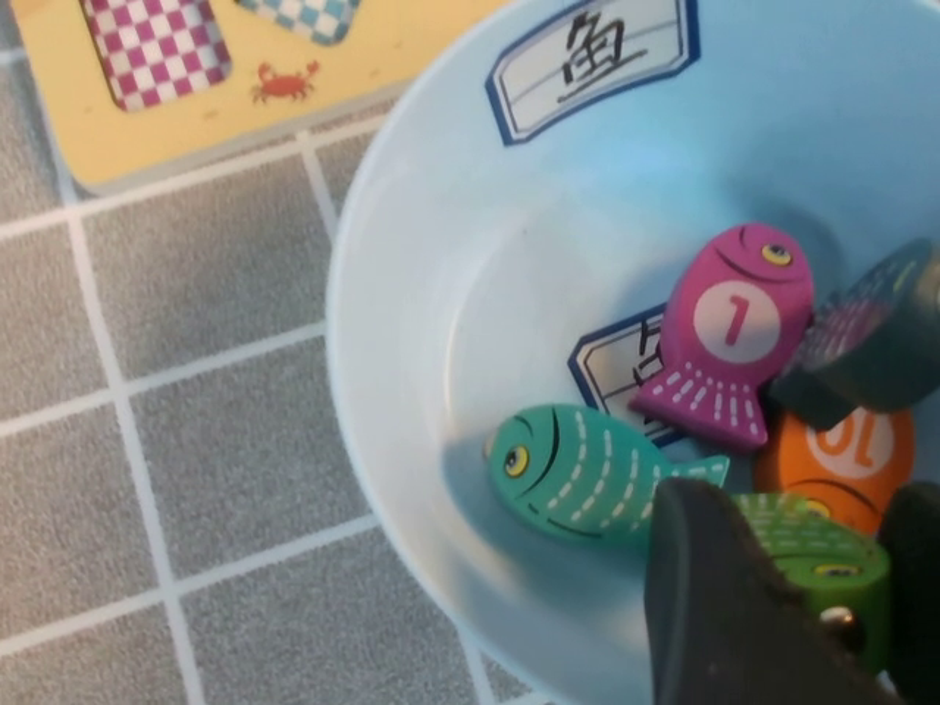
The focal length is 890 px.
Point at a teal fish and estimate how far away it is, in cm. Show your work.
Location: (588, 470)
Edge pixels: (578, 542), (622, 422)
Size in the image = √((622 - 578)² + (542 - 422)²) = 128 px
Physical size ≈ 2.1 cm
Distance from the camera = focal length · physical size / size in the image = 890 · 2.1 / 128 = 14.6 cm
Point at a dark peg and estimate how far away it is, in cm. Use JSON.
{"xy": [874, 345], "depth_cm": 12.3}
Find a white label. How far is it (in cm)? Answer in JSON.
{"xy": [595, 60], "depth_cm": 15.3}
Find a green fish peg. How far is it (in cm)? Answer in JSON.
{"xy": [815, 551], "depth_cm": 11.3}
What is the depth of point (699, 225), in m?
0.175
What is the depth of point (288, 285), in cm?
17.3
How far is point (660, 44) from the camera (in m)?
0.154
